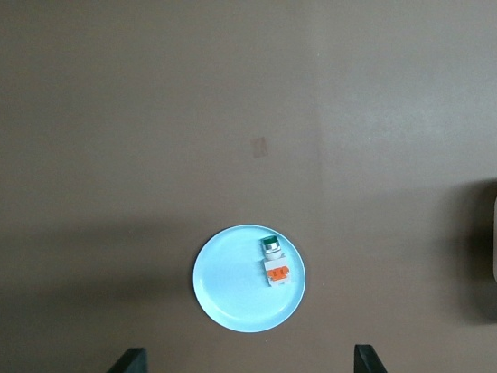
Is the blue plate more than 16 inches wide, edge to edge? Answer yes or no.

no

